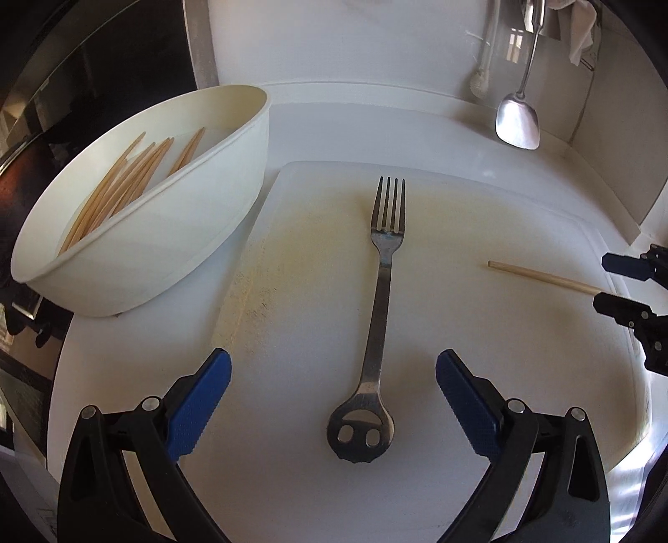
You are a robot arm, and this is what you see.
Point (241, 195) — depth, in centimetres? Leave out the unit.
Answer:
16
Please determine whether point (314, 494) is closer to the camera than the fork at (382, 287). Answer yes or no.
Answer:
Yes.
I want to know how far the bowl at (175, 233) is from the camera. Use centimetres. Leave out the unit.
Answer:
12
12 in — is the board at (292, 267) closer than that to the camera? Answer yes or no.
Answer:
Yes.
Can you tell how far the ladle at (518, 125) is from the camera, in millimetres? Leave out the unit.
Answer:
278
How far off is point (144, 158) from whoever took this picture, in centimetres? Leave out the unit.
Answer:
23
